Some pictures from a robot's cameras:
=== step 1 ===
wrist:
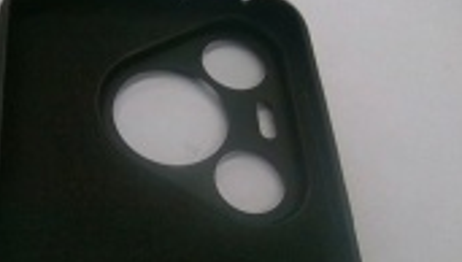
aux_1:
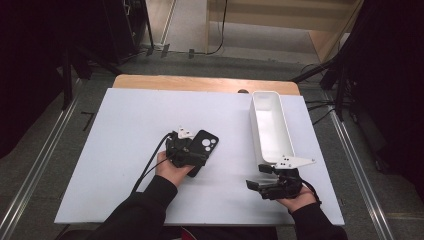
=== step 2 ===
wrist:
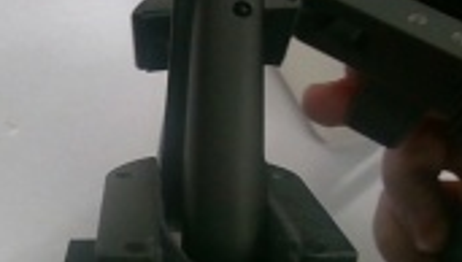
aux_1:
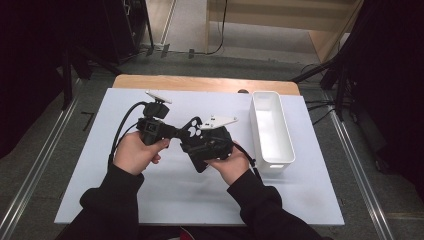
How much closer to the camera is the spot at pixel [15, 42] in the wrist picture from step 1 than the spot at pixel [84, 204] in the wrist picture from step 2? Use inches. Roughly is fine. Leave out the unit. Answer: 5
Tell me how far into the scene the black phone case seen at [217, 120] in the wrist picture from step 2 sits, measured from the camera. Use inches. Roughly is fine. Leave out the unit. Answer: 4
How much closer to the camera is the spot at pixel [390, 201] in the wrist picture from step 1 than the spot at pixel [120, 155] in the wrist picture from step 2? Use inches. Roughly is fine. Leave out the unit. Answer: 5
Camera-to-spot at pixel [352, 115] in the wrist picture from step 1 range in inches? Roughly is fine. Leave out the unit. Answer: 7
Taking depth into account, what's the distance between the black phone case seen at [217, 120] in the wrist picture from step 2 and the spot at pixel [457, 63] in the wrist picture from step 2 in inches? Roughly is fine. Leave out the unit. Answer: 3
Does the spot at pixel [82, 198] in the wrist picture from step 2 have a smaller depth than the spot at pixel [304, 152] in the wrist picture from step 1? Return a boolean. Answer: False
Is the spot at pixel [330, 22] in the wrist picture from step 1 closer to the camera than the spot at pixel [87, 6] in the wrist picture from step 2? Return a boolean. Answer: True
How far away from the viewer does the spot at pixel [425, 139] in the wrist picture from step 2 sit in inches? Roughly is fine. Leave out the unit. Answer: 7
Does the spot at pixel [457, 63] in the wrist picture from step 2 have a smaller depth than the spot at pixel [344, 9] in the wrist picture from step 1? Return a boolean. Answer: True
